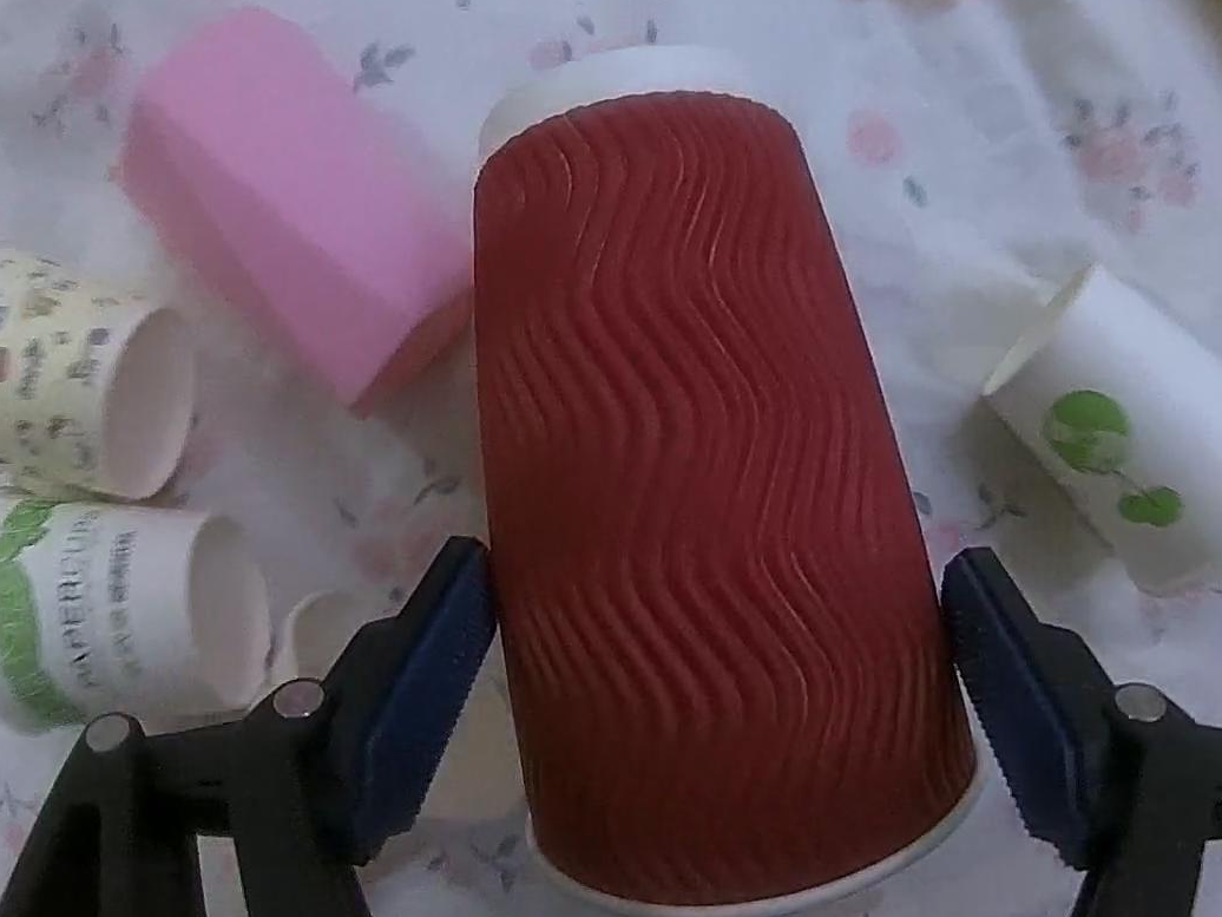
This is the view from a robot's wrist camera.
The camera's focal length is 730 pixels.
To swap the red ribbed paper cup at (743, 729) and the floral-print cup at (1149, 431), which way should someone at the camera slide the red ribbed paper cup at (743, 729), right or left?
Right.
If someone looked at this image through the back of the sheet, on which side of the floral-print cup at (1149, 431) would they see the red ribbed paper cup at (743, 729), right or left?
Right.
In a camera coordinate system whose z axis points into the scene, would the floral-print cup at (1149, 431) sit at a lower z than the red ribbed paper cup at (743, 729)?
No.
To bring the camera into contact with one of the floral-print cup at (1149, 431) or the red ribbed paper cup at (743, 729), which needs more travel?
The floral-print cup.
